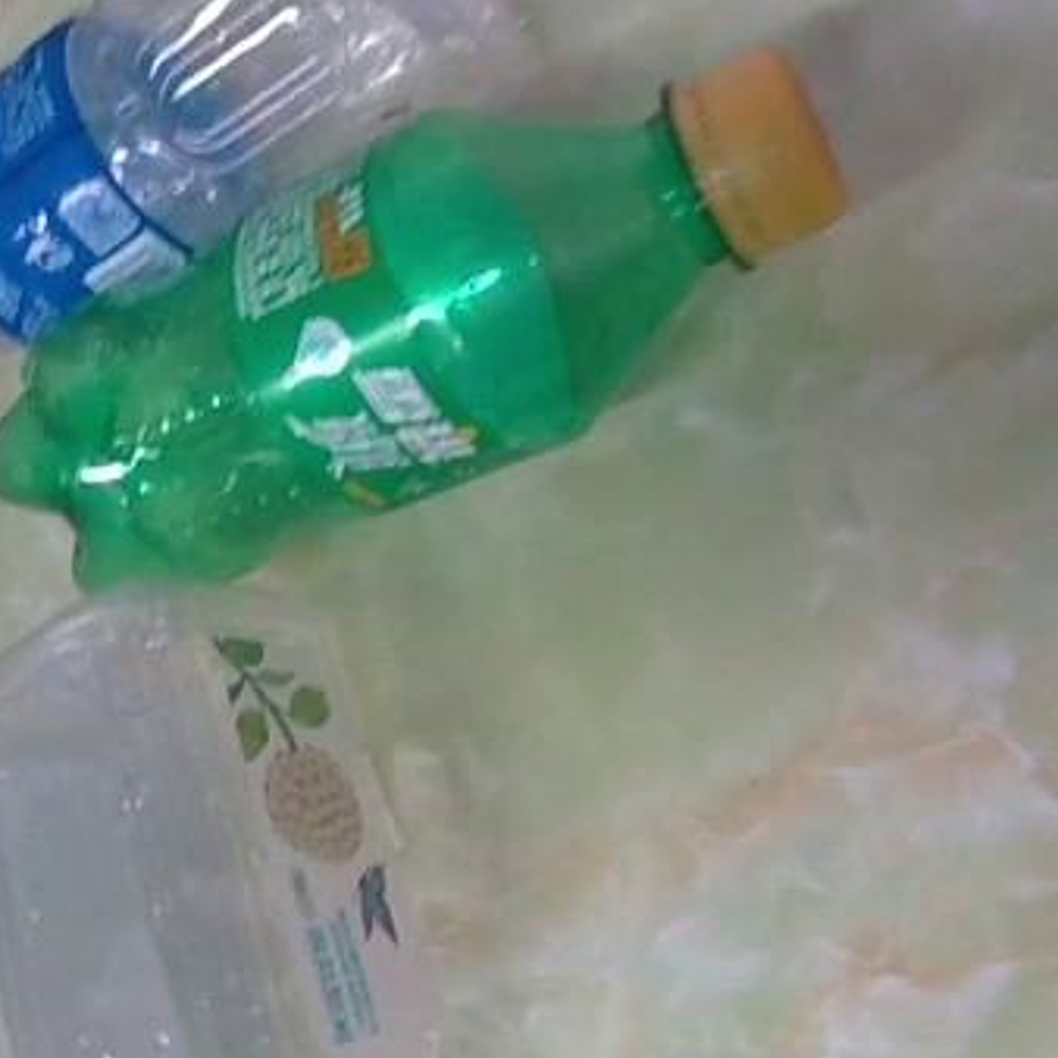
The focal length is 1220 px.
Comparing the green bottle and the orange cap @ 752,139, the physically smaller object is the orange cap.
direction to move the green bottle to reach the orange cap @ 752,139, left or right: right
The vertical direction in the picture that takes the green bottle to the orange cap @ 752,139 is up.
